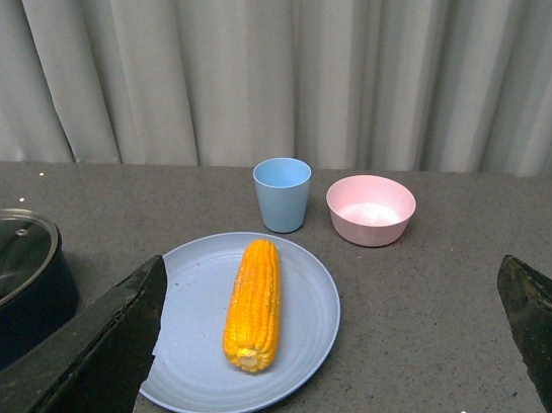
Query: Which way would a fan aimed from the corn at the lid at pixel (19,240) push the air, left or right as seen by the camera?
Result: left
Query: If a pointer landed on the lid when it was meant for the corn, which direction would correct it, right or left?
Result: right
